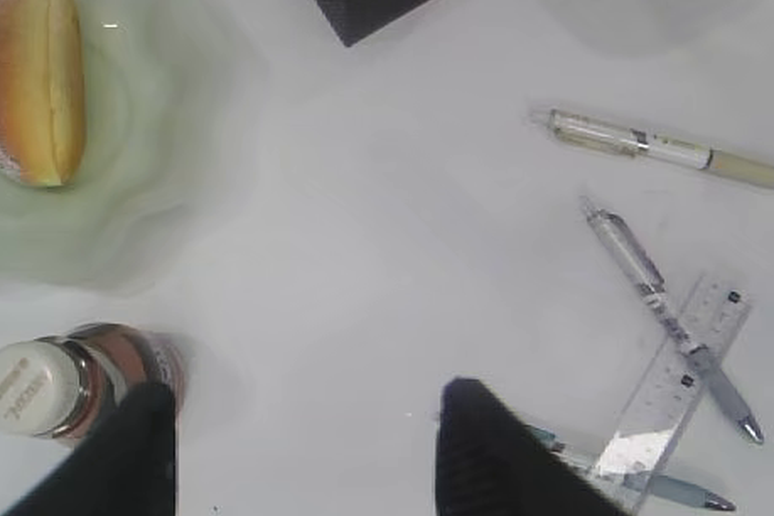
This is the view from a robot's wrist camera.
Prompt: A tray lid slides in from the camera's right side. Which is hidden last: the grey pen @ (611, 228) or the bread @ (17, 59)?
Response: the bread

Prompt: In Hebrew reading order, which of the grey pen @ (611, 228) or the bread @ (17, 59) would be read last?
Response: the bread

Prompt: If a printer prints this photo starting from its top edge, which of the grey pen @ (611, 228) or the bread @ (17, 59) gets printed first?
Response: the bread

